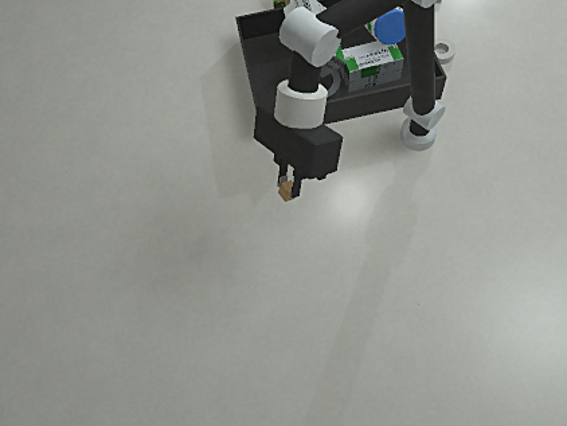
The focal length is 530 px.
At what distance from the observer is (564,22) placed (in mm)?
1204

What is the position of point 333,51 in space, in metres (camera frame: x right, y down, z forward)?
(0.066, -0.210, 0.672)

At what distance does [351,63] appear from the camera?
3.646ft

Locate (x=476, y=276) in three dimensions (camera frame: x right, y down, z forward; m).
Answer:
(0.346, 0.111, 0.973)

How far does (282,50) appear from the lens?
1.24 m

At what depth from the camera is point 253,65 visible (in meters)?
1.22

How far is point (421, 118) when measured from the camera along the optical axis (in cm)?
99.9

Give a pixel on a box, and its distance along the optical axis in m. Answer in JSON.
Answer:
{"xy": [371, 65], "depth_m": 1.105}

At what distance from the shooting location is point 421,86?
0.88 metres

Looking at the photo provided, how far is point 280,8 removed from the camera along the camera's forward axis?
3.927 feet

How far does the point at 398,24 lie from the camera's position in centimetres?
107.5
